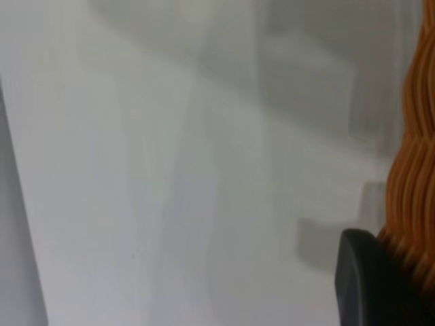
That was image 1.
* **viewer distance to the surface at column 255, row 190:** 219 mm
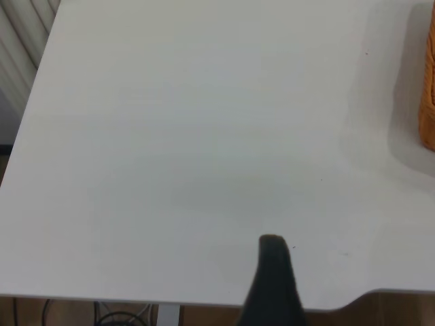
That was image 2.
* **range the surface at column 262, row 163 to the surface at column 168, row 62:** 215 mm
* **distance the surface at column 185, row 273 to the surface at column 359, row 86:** 354 mm
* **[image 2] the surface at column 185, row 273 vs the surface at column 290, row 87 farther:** The surface at column 290, row 87
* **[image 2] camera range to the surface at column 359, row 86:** 594 mm
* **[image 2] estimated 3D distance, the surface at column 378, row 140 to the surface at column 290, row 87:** 141 mm
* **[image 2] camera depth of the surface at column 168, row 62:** 620 mm
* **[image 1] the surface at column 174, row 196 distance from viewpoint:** 246 mm
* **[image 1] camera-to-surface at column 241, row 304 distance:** 236 mm
